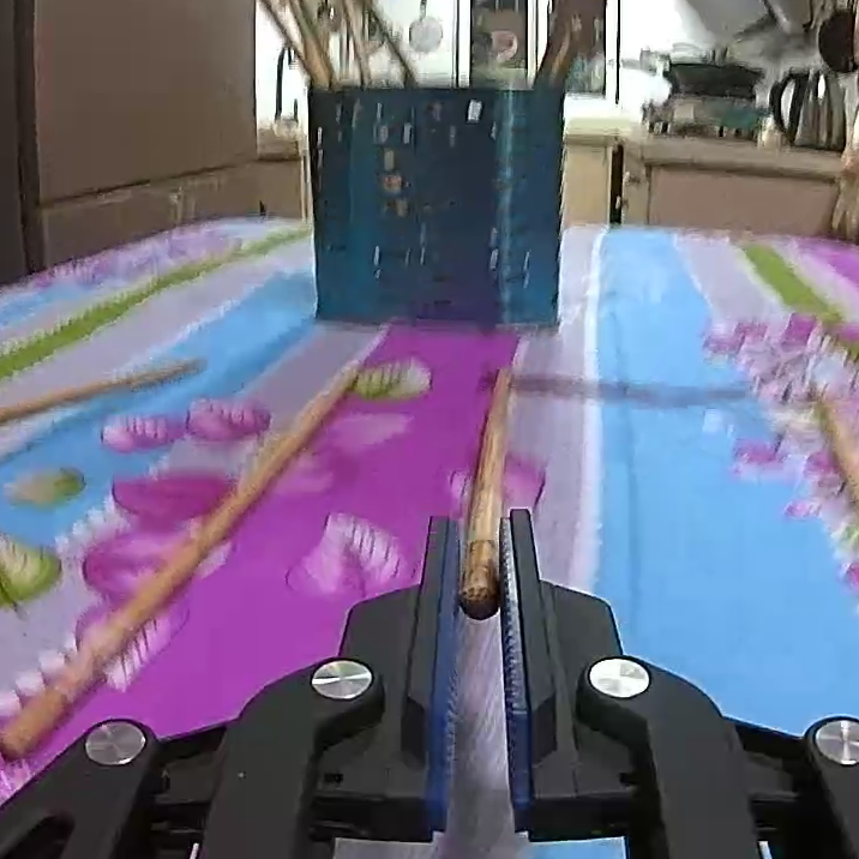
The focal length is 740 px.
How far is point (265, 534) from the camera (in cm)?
21.0
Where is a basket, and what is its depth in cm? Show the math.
Position in the image: (432, 185)
Endpoints: (312, 202), (559, 207)
Span in pixels = √((559 - 312)² + (207 - 202)²) = 247 px
Actual span ≈ 14.1 cm
Depth = focal length × actual span / span in pixels = 740 × 14.1 / 247 = 42.2 cm
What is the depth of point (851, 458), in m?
0.243
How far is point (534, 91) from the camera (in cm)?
37.7
